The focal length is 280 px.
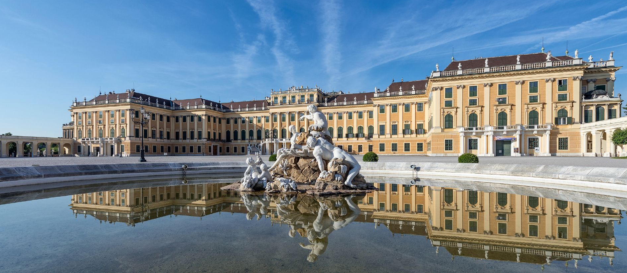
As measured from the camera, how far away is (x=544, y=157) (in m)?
31.8

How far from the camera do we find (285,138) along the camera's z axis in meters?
59.8

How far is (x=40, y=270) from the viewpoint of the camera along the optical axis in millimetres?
3812

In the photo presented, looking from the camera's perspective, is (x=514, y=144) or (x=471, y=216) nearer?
(x=471, y=216)

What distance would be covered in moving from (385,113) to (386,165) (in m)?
37.6

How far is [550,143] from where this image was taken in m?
35.9

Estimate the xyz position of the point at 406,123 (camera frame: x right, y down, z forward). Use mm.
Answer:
(17215, -2471, 51633)

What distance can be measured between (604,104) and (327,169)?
44.0m

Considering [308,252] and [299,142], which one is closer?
[308,252]

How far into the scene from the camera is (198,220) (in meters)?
6.66

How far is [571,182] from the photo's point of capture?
37.1 feet

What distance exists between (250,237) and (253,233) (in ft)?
0.68

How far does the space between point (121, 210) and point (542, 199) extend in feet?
40.6

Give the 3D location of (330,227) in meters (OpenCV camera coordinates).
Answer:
(0.35, 1.93, 5.93)

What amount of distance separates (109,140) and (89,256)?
62.4 meters

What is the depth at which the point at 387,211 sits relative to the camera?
769 centimetres

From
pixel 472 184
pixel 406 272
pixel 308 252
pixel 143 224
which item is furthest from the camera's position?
pixel 472 184

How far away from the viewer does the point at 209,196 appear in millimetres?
9917

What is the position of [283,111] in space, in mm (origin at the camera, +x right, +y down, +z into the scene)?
(-6611, -5570, 61541)

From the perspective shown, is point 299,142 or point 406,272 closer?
point 406,272

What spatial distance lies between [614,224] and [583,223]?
0.56 meters

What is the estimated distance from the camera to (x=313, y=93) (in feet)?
198

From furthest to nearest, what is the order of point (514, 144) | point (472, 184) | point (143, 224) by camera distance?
point (514, 144), point (472, 184), point (143, 224)
